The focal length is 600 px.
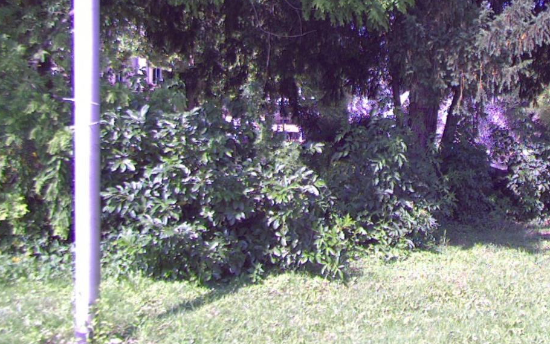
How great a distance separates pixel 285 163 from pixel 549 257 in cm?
316

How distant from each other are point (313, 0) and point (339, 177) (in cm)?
243

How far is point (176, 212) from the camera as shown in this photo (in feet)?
17.3

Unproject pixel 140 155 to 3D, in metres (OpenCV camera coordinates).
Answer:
(-1.17, -0.14, 5.44)

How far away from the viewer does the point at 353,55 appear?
11305 mm

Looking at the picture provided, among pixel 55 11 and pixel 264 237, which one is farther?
pixel 55 11

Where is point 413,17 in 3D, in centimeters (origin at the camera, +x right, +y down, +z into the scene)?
(146, -157, 610)

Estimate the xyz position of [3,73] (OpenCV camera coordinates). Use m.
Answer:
(-2.33, -0.83, 5.47)

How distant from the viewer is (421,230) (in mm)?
6577

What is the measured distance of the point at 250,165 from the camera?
5.24 meters

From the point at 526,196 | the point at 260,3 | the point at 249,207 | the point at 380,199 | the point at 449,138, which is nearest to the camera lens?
the point at 249,207

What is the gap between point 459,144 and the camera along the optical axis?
10766 millimetres

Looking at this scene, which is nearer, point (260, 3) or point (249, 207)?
point (249, 207)

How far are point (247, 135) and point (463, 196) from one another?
4.83 metres

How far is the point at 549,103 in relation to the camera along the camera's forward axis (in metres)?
30.4

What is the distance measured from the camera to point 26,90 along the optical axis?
501 centimetres

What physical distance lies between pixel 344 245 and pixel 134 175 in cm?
248

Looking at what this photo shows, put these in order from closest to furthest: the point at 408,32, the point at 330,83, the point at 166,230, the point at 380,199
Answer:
1. the point at 166,230
2. the point at 408,32
3. the point at 380,199
4. the point at 330,83

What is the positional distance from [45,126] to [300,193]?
7.31 ft

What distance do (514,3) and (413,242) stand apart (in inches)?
119

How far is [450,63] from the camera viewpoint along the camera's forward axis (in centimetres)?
580

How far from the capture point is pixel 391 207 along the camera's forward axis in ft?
21.8

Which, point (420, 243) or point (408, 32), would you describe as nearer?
point (408, 32)
